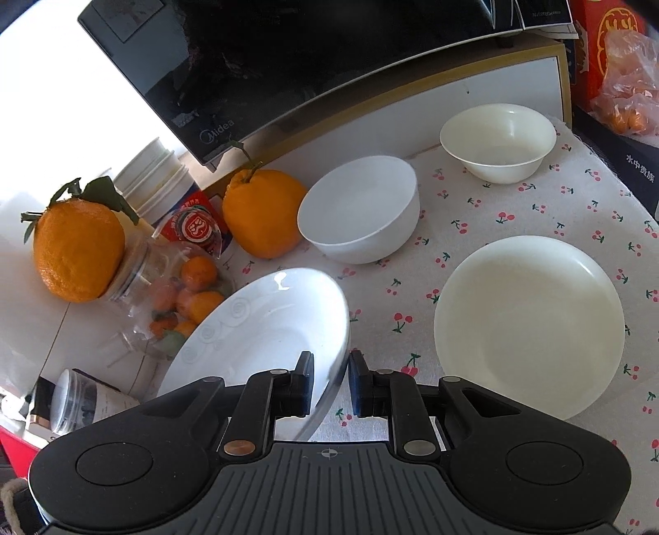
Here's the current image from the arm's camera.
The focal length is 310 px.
Q1. Farther one, the smaller cream bowl at 498,140 or the point at 444,330?
A) the point at 444,330
B) the smaller cream bowl at 498,140
A1. B)

Q2. What's the distance between the smaller cream bowl at 498,140 and the cream plate at 531,325?
A) 3.6 inches
B) 7.7 inches
A2. B)

Q3. need distance the white bowl at 358,210 to the cherry-print cloth at 411,255
A) 2.9 inches
B) 4.8 inches
A3. A)

Q4. Tell me which of the white bowl at 358,210 and the point at 464,297 sits nearer to the lens.
A) the point at 464,297
B) the white bowl at 358,210
A4. A)

Q5. What depth does the camera see the cream plate at 531,325 at?
A) 2.3 inches
B) 3.9 inches
C) 6.7 inches
A5. C)

Q6. the camera and the cherry-print cloth at 411,255 more than 6 inches apart?
A) Yes
B) No
A6. A)

